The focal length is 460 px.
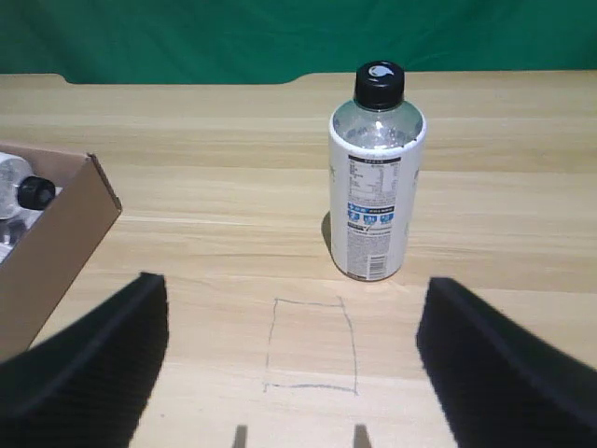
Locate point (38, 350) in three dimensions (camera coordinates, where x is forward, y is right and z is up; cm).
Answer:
(8.1, -4.5, -2.5)

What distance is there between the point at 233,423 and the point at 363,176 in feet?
0.649

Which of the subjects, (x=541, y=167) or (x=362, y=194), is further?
(x=541, y=167)

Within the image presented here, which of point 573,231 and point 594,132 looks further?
point 594,132

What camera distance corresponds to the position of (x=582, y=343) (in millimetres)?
349

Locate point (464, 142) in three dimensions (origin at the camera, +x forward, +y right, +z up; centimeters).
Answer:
(51.4, 18.6, 7.2)

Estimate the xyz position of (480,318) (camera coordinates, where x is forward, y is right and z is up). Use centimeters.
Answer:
(9.5, 3.8, -2.3)

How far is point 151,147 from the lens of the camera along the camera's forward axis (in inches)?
21.72

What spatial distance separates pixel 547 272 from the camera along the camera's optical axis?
0.393 metres

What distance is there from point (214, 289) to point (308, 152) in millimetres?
198

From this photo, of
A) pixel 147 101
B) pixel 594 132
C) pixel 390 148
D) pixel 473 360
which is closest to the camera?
pixel 473 360

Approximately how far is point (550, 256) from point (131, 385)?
398 mm

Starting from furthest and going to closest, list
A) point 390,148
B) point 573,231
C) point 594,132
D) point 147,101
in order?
1. point 147,101
2. point 594,132
3. point 573,231
4. point 390,148

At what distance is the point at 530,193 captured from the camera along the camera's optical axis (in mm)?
455

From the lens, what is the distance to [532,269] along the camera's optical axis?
0.396 meters

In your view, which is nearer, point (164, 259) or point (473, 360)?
point (473, 360)

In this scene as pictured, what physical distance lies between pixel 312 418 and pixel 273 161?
27.8cm

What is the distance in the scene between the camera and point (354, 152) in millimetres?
294

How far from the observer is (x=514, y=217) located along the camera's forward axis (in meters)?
0.436

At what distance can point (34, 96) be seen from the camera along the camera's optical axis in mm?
649

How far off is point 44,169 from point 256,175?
0.678ft

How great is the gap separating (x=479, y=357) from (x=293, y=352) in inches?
11.28

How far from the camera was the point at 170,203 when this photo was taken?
19.04 inches
